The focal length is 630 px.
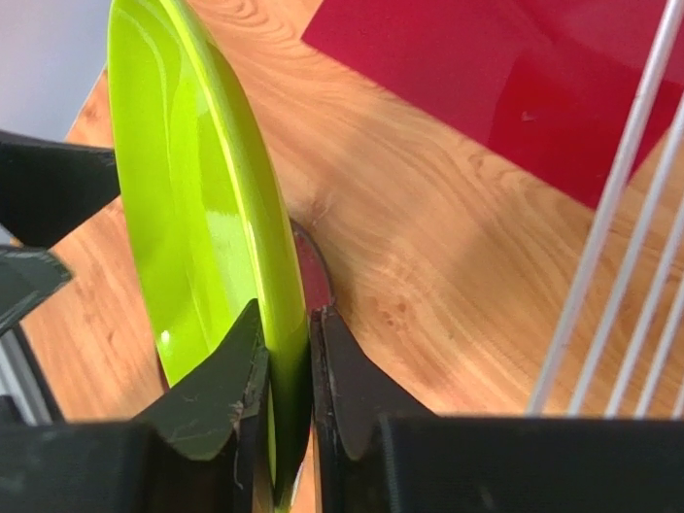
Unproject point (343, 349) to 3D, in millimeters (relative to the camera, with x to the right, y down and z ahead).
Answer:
(0, 16, 110)

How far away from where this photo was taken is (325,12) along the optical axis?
1.440ft

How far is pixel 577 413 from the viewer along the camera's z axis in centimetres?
30.4

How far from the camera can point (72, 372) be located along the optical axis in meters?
0.54

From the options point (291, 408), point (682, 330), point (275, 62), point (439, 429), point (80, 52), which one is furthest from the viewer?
point (80, 52)

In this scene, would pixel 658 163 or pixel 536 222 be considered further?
pixel 536 222

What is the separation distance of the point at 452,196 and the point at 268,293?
0.27m

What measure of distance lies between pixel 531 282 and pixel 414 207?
83 millimetres

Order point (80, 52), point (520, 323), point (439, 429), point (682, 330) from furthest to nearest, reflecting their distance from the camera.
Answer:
point (80, 52) → point (520, 323) → point (682, 330) → point (439, 429)

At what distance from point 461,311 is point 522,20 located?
16.6 cm

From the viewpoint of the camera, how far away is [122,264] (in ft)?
1.71

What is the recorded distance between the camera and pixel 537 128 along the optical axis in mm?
338

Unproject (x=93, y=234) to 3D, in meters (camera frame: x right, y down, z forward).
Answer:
(-0.226, -0.020, 0.554)

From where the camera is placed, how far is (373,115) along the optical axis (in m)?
0.40

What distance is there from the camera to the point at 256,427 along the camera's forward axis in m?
0.09

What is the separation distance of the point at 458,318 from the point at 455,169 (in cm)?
8.5

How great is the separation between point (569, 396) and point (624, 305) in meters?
0.05

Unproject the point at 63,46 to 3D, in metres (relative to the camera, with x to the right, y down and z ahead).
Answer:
(-0.282, -0.213, 0.608)

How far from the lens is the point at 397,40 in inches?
15.71

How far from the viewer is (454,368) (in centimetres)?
34.2

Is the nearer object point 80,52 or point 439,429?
point 439,429

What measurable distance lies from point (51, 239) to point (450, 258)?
20.9 centimetres

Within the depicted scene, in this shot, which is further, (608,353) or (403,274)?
(403,274)
